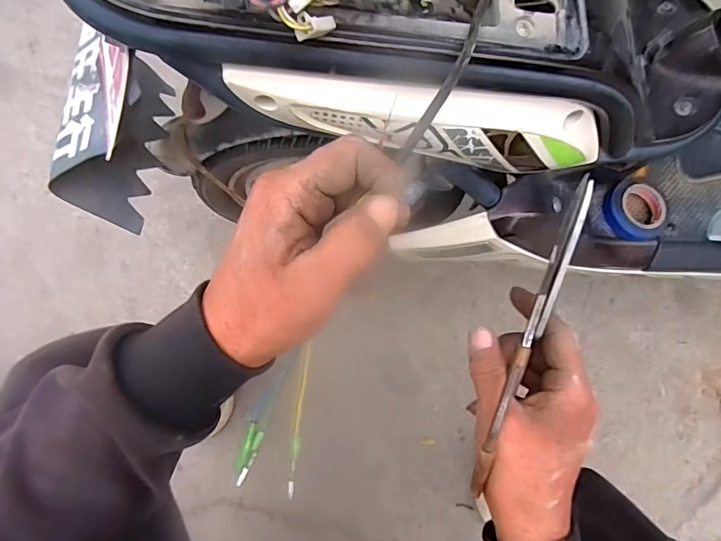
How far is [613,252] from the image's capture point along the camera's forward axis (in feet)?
1.683

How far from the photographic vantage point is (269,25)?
0.257 metres

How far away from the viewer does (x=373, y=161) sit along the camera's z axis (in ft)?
0.694

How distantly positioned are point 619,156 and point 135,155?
1.561 feet

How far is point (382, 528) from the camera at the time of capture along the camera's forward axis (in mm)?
756

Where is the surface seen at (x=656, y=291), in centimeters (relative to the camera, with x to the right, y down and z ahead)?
(52.0, 3.7, 85.1)

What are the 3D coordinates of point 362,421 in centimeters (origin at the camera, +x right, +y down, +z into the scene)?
(0.2, 25.4, 79.2)

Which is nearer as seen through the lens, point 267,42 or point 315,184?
point 315,184

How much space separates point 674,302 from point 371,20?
0.810 m

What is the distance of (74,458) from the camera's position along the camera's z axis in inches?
8.94

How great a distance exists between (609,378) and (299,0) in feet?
2.597

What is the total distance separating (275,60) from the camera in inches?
10.55

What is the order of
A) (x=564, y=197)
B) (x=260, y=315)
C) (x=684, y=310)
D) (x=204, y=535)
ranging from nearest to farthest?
(x=260, y=315) → (x=564, y=197) → (x=204, y=535) → (x=684, y=310)

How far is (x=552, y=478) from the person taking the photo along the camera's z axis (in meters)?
0.278

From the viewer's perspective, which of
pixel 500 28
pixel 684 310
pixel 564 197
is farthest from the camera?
pixel 684 310

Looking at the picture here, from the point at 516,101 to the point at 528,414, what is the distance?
0.199 meters

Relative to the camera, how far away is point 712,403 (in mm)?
780

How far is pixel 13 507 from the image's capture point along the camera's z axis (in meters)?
0.226

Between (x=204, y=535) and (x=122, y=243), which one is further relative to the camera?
(x=122, y=243)

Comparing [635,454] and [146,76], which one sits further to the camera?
[635,454]

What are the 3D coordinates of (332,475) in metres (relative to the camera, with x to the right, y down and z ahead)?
(-0.047, 0.334, 0.763)

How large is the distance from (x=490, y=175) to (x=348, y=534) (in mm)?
612

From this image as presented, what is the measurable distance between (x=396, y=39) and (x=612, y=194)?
0.343 meters
